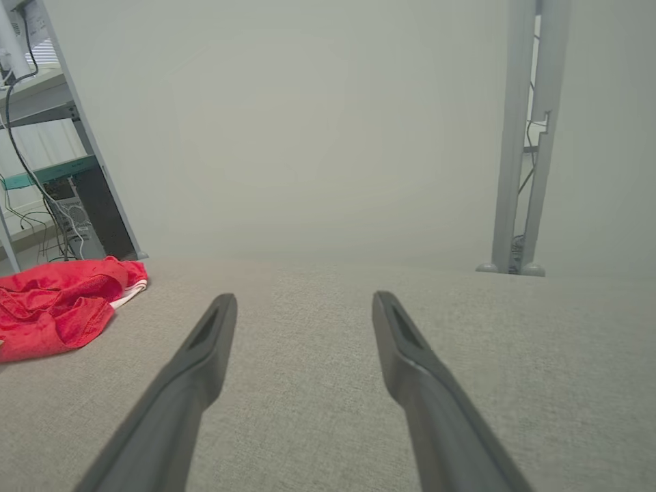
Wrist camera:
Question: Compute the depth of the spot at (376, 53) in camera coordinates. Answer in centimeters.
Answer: 59.0 centimeters

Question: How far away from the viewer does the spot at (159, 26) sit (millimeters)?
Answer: 687 millimeters

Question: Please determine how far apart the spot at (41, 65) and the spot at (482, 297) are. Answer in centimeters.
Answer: 137.3 centimeters

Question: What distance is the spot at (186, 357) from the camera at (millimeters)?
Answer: 75 millimeters

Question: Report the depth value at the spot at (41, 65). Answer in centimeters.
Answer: 99.3 centimeters

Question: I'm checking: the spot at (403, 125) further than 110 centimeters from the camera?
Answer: no

